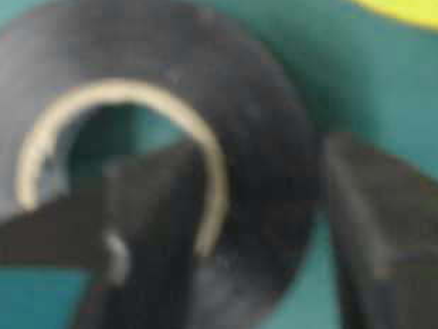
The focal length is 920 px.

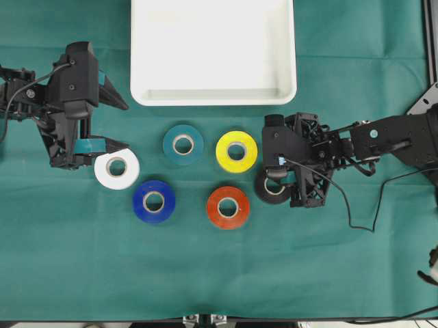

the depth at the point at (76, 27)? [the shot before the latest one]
approximately 161 millimeters
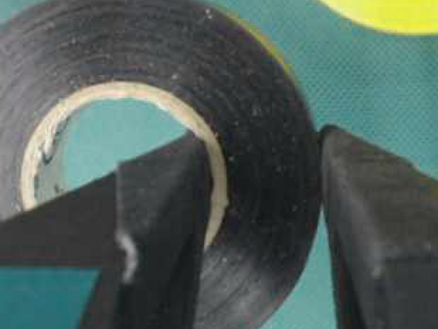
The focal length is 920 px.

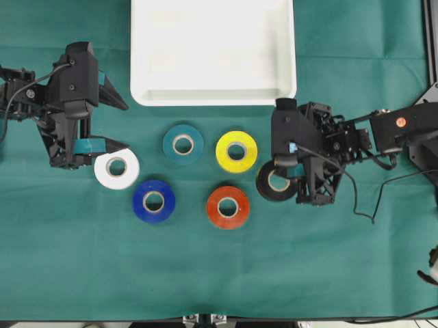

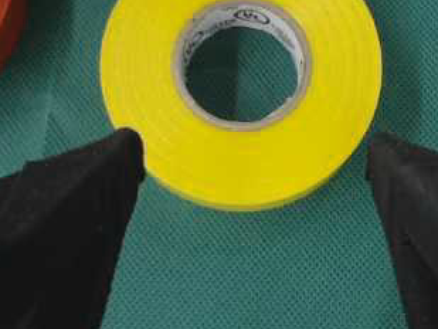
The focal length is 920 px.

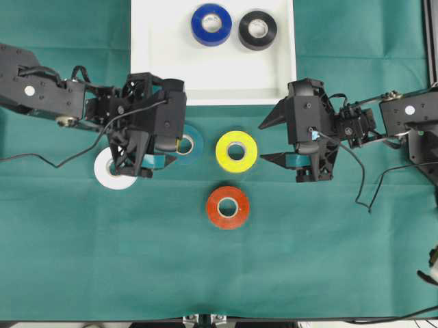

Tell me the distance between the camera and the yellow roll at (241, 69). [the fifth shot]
approximately 259 millimeters
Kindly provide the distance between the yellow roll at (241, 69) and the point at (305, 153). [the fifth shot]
approximately 37 millimeters
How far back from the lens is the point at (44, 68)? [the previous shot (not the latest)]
approximately 259 millimeters
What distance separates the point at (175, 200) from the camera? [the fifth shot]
approximately 252 millimeters
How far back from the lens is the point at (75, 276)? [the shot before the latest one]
approximately 128 millimeters
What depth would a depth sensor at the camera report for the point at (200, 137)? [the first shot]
approximately 162 millimeters
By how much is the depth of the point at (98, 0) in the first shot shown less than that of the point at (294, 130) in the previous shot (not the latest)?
77 millimeters
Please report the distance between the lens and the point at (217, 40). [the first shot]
approximately 159 millimeters
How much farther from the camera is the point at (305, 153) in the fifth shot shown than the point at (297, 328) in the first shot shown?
54 millimeters
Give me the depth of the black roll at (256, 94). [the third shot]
approximately 152 millimeters
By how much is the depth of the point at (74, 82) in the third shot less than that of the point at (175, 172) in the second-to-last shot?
81 millimeters
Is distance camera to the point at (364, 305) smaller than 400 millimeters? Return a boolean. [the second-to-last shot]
true
